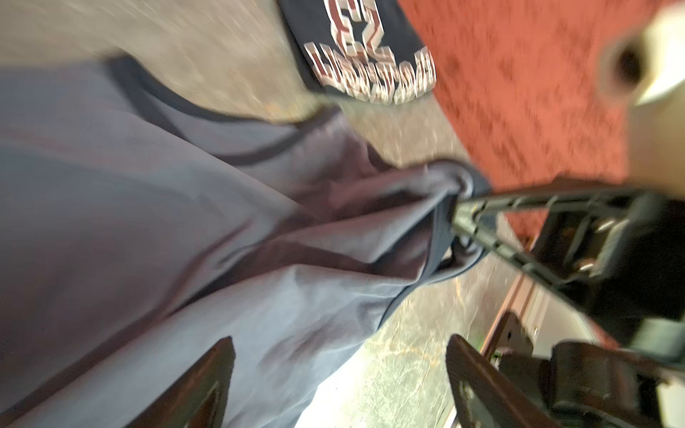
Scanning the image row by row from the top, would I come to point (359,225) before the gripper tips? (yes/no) Yes.
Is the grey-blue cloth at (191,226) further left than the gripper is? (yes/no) yes
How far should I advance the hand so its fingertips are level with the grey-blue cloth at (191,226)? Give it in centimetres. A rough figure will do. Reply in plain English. The remaining forward travel before the fingers are even with the grey-blue cloth at (191,226) is 13 cm.
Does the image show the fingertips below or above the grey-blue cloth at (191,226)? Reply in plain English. In the image, the fingertips are below the grey-blue cloth at (191,226).
